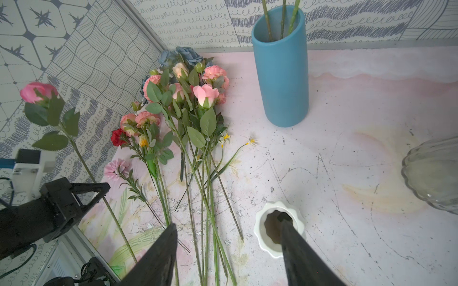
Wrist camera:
[request] Express the pink flower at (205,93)'s location in a fingertip-centered frame whose axes match the camera (x right, y down, z forward). Units: centimetres.
[reply] (-5.2, -15.6, 29.8)
